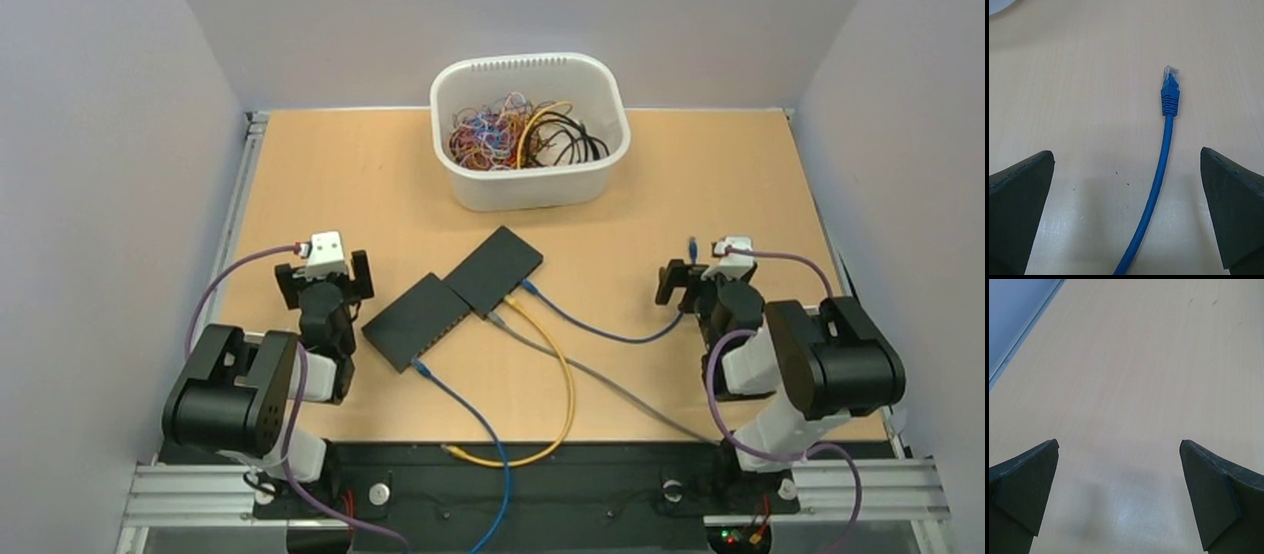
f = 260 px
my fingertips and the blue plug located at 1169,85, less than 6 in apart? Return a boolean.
True
